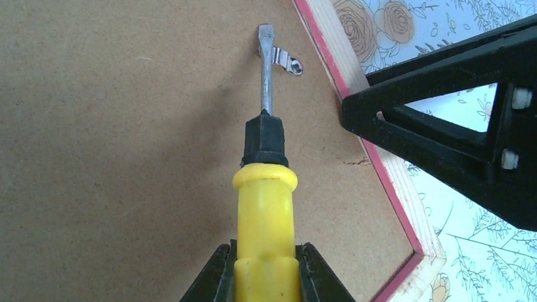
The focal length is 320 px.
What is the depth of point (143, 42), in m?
0.108
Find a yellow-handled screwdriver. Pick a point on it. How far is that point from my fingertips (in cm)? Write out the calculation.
Where the fingertips would meet: at (266, 261), depth ≈ 9.5 cm
Yellow-handled screwdriver: at (268, 293), depth ≈ 7.1 cm
Forward = object depth - fingertip depth = 7.1 - 9.5 = -2.4 cm
Right of the fingertips ≈ 0.0 cm
Down from the fingertips ≈ -0.1 cm
Total distance = √(forward² + right² + down²) = √((-2.4)² + 0.0² + (-0.1)²) = 2.4 cm
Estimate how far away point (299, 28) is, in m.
0.139
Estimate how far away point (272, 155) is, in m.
0.091
